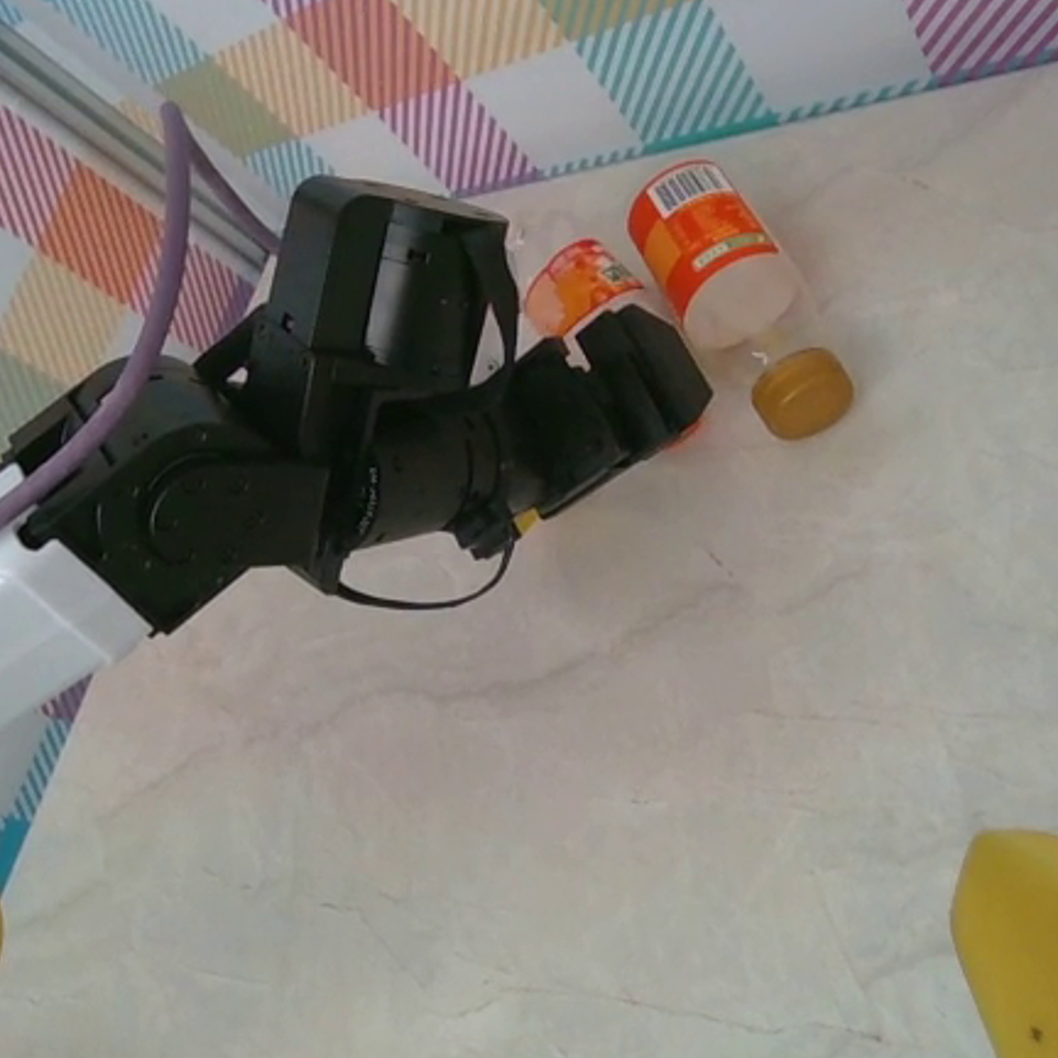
### Which side edge of the image is the bottle at (738,295) not close to, right or left?
Left

### In normalised coordinates running from -1 at the right edge to +1 at the left edge, is the tan cap at (802,393)'s horizontal coordinate negative or positive?
Negative

### Viewed in portrait after an anticlockwise quarter-turn, does the tan cap at (802,393) lie toward the bottom or top?
Top

